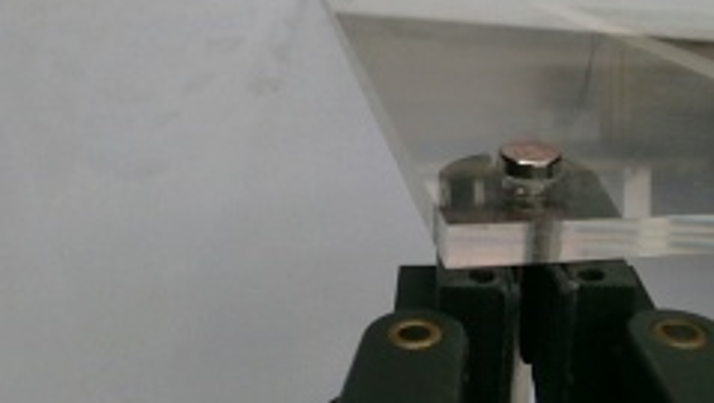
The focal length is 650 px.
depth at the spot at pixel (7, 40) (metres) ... 0.246
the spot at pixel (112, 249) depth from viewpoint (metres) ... 0.179
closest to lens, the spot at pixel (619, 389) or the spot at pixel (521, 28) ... spot at pixel (619, 389)
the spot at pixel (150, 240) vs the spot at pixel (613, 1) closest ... spot at pixel (150, 240)
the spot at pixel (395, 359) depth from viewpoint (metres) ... 0.067
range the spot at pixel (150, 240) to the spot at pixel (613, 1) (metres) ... 0.243
